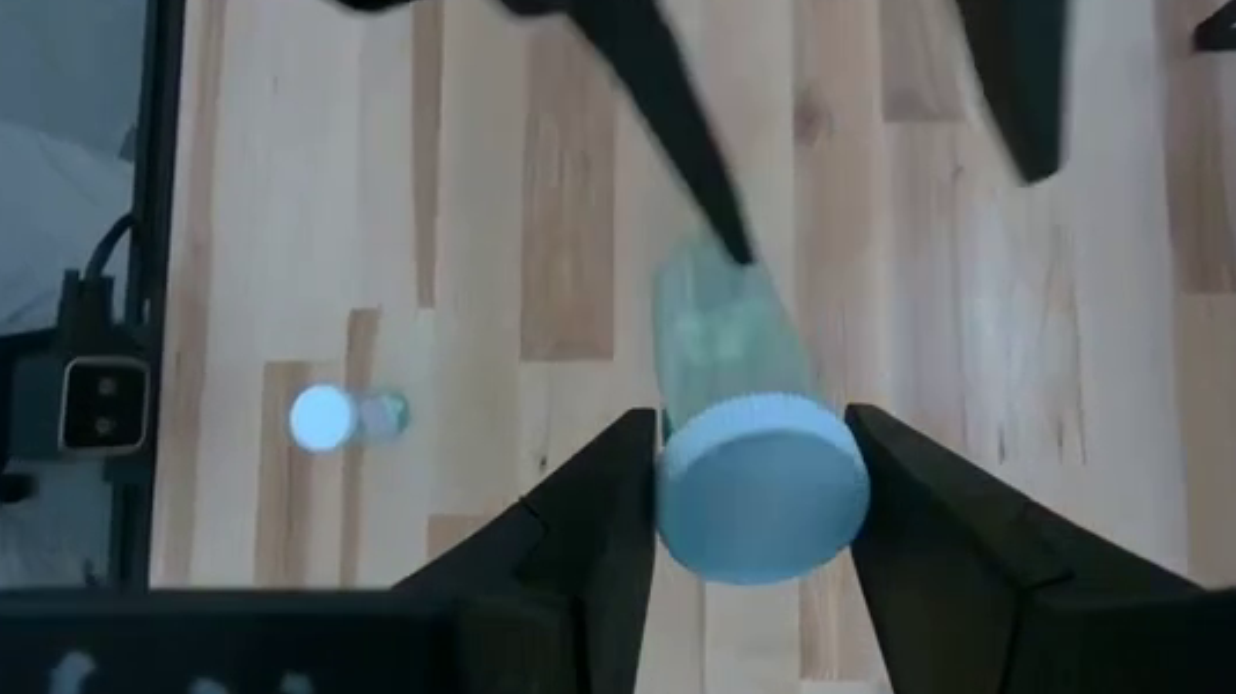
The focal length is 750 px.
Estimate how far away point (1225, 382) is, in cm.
34.3
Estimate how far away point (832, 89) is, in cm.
36.9
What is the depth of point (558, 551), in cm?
6.5
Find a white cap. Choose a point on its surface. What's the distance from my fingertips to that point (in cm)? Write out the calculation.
Where the fingertips would meet: at (751, 437), depth: about 10.9 cm
White cap: at (764, 480), depth: about 8.8 cm
Ahead = object depth - fingertip depth = 8.8 - 10.9 = -2.1 cm
Right of the fingertips: about 0.0 cm
Down from the fingertips: about 0.1 cm
Total distance = sqrt(ahead^2 + right^2 + down^2) = sqrt((-2.1)^2 + 0.0^2 + 0.1^2) = 2.1 cm
